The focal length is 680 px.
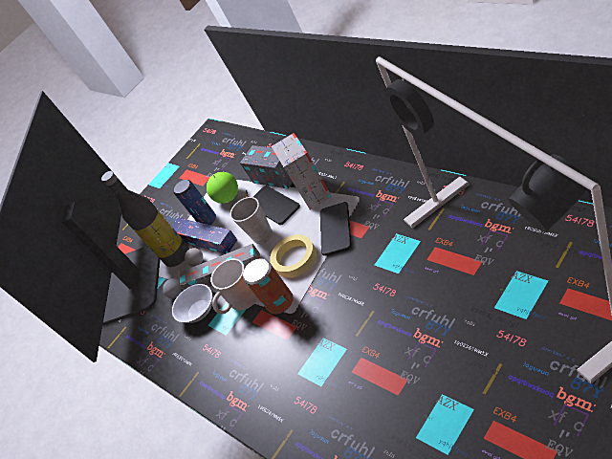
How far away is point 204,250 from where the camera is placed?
5.610ft

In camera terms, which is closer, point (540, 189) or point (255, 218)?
point (540, 189)

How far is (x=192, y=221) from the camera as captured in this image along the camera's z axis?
1.737m

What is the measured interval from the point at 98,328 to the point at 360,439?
0.673 metres

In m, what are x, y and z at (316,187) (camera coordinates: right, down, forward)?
(0.026, -0.099, 1.610)

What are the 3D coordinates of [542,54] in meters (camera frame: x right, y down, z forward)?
(0.470, -0.346, 1.342)

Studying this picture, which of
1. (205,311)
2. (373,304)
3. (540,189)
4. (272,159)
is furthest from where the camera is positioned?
(272,159)

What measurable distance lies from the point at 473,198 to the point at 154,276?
2.649 feet

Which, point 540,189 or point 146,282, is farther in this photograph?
point 146,282

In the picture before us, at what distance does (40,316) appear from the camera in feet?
4.466

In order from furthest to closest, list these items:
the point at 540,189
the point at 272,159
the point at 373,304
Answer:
the point at 272,159 → the point at 373,304 → the point at 540,189

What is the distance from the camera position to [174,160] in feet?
6.676

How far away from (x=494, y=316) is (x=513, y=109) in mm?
501

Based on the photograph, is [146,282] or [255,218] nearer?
[255,218]

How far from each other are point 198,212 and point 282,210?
222mm

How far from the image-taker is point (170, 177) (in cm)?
198.4

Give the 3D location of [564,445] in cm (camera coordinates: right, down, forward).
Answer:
(40.6, 33.8, 106.2)

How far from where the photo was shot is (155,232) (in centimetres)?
163.1

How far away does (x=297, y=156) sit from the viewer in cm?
154.5

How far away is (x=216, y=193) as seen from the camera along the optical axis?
174.4 cm

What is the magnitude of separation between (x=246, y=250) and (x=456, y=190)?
19.67 inches

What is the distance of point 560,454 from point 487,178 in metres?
0.854

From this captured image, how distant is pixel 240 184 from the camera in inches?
71.80
